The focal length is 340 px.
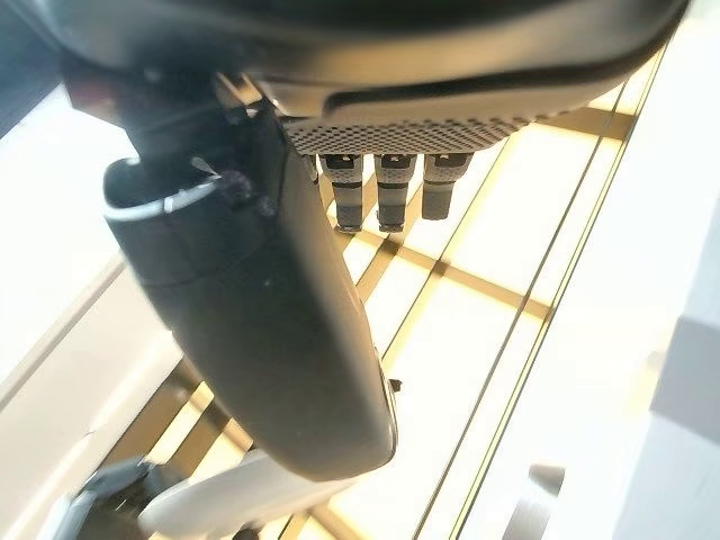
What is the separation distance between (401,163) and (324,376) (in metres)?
0.099

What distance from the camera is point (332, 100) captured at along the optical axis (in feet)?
0.199

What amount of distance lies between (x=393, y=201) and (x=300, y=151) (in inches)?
3.17

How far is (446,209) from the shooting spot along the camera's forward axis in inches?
6.58

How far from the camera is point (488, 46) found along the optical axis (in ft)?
0.157

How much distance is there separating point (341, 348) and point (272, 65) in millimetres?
50

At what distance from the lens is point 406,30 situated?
0.045 m

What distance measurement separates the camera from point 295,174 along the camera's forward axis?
0.059 metres

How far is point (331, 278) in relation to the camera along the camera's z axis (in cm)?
6.5

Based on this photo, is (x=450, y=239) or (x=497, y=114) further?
(x=450, y=239)

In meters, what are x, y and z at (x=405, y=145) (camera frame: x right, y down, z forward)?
(0.013, -0.035, 0.088)

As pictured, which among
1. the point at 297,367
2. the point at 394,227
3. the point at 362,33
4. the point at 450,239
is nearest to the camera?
the point at 362,33

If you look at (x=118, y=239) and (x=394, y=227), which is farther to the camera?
(x=394, y=227)

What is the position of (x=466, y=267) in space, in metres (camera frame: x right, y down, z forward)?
(0.250, -0.032, 0.771)

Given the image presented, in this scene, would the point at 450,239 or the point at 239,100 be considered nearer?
the point at 239,100

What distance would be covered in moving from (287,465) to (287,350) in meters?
0.039

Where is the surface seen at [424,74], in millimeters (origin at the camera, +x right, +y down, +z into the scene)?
(11, -33, 54)

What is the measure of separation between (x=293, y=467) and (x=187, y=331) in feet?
0.156

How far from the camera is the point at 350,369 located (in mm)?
72

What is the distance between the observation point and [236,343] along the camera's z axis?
0.061 m

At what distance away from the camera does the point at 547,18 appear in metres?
0.044

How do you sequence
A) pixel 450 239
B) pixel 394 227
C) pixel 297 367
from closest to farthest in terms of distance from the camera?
pixel 297 367
pixel 394 227
pixel 450 239
